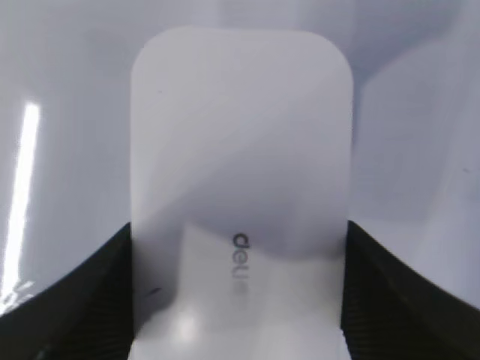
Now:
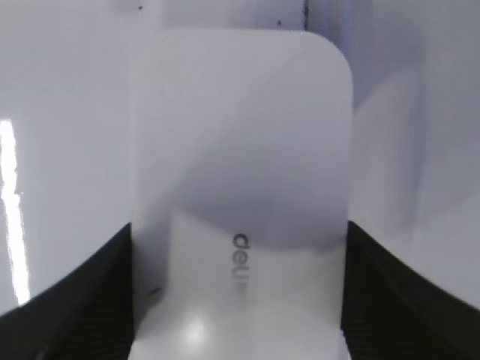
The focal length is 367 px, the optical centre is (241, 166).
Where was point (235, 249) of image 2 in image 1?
moved
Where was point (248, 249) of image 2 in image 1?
moved
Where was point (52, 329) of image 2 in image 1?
on the gripper
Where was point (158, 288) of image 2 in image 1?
moved
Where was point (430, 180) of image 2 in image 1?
out of view
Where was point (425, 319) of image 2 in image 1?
on the gripper
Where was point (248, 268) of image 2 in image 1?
moved
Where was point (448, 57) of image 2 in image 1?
out of view
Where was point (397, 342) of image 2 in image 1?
on the gripper
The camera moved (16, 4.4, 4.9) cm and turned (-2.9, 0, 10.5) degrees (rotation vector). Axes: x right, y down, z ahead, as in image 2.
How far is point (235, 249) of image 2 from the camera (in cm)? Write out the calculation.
Same point in image 1: it moved, so can't triangulate
Estimated depth ≈ 10.7 cm
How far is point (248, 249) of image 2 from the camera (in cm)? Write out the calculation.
Same point in image 1: it moved, so can't triangulate
Estimated depth ≈ 10.7 cm
